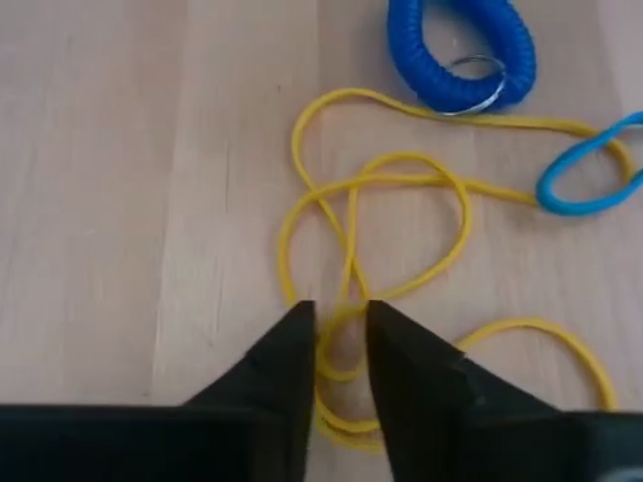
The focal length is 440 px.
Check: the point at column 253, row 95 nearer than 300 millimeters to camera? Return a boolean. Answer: true
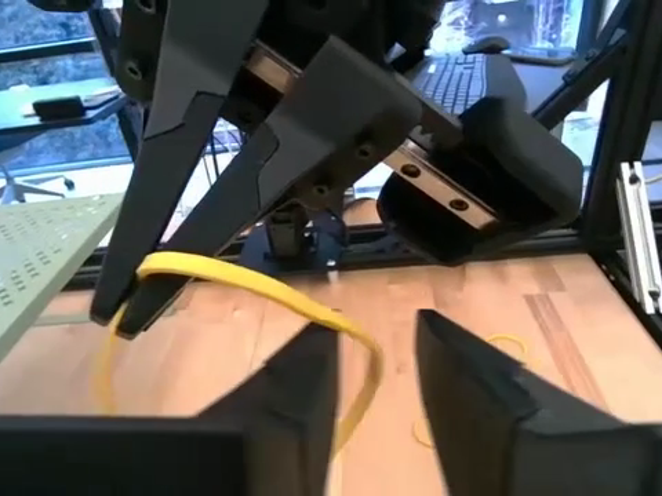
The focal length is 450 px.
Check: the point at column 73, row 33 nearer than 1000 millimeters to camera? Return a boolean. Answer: false
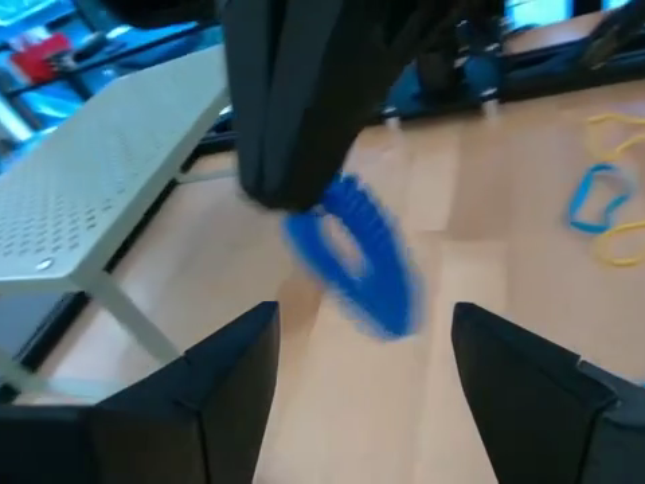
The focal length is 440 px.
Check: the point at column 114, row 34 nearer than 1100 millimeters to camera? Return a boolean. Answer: false
